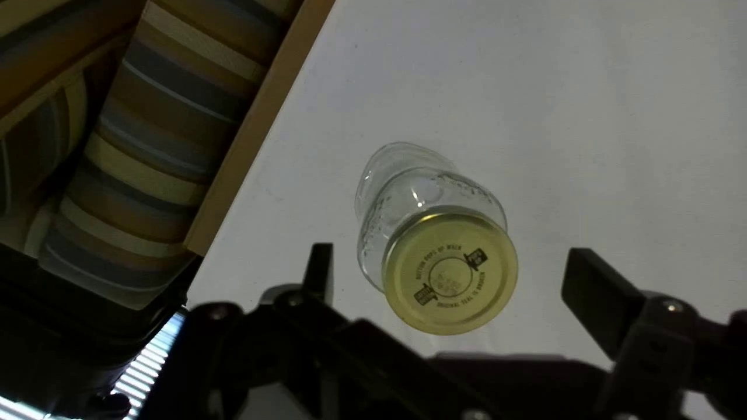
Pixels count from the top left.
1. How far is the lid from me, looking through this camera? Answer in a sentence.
The lid has a depth from the camera of 19.8 cm.
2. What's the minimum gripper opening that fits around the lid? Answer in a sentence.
The lid is approximately 6.3 cm in width.
